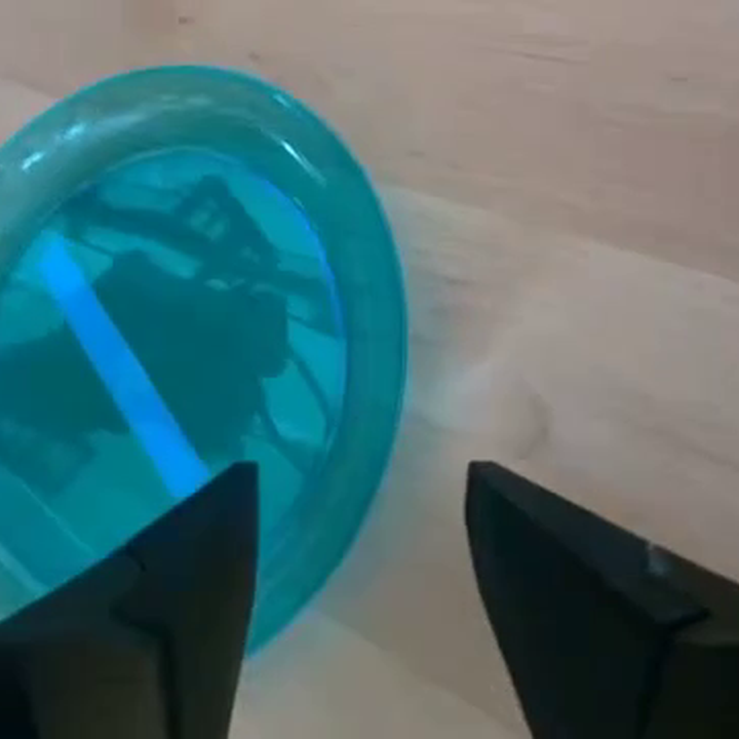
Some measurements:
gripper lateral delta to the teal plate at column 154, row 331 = Left 1.9 inches.
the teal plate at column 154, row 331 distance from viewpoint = 7.0 inches.
